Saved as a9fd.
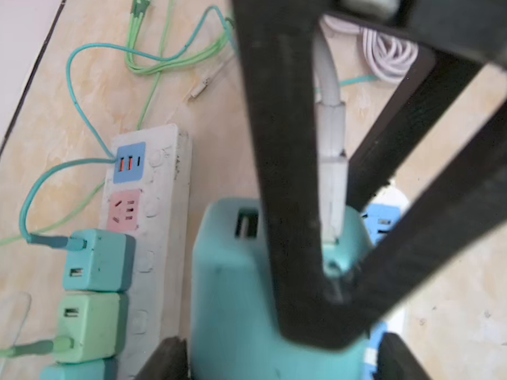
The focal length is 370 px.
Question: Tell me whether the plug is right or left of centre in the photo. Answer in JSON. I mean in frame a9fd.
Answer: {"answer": "left"}

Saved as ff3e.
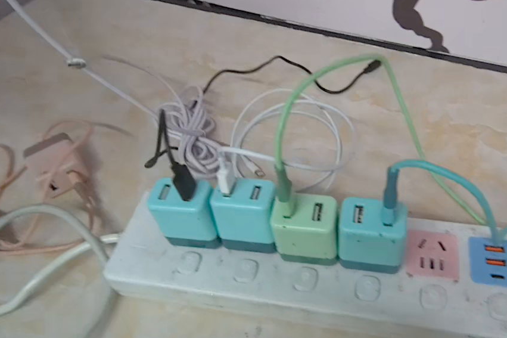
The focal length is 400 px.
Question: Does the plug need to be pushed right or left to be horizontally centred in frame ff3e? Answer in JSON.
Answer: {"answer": "left"}

